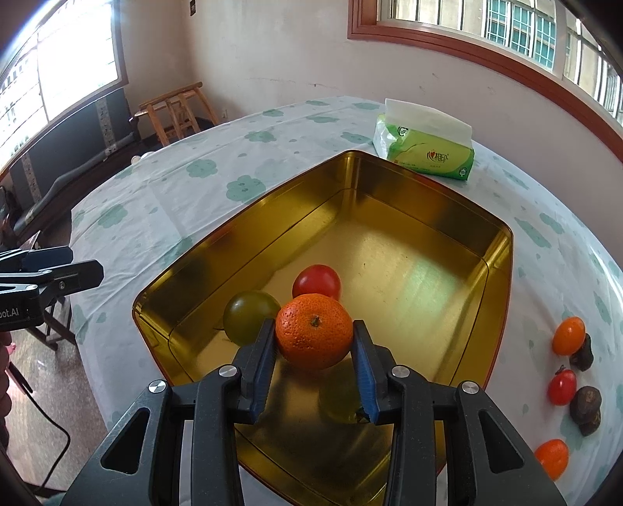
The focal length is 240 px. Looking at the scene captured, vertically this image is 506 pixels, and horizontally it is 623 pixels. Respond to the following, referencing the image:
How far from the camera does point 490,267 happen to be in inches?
7.02

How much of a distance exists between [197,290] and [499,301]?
20.6cm

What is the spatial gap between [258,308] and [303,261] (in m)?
0.069

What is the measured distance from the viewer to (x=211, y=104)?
1744 mm

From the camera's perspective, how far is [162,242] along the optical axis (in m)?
0.207

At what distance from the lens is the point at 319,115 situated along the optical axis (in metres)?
0.438

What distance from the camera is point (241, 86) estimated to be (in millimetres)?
1279

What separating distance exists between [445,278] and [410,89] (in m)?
0.785

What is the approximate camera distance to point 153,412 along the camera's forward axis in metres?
0.051

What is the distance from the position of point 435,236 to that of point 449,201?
39 millimetres

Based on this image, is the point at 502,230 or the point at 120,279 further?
the point at 120,279

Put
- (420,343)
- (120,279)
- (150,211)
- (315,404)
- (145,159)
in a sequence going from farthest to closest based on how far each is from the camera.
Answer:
(145,159) → (150,211) → (120,279) → (420,343) → (315,404)

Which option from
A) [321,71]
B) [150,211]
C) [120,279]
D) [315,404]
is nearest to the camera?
[315,404]

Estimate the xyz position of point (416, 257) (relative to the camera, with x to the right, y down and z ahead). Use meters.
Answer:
(0.090, -0.005, 0.194)

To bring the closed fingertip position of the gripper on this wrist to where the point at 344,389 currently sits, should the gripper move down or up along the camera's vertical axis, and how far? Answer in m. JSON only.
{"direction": "down", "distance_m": 0.039}

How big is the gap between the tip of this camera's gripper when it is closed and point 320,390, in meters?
0.039

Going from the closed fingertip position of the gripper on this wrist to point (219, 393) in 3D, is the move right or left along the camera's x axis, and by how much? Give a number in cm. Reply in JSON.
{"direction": "left", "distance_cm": 3.1}

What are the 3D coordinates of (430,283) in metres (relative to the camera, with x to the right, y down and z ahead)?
(0.096, 0.016, 0.177)

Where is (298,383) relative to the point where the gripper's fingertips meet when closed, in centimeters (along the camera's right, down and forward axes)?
(-0.9, 3.6, 0.3)

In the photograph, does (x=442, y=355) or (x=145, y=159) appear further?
(x=145, y=159)

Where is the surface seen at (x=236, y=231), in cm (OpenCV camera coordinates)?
(-5.2, -2.2, 15.8)

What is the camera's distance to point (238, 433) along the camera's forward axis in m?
0.109

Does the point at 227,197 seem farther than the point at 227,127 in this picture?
No

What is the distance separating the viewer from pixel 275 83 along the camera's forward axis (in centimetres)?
105.8

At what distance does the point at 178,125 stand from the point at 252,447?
142.3 cm

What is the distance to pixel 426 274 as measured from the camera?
0.183 meters

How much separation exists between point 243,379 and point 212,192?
0.793 feet
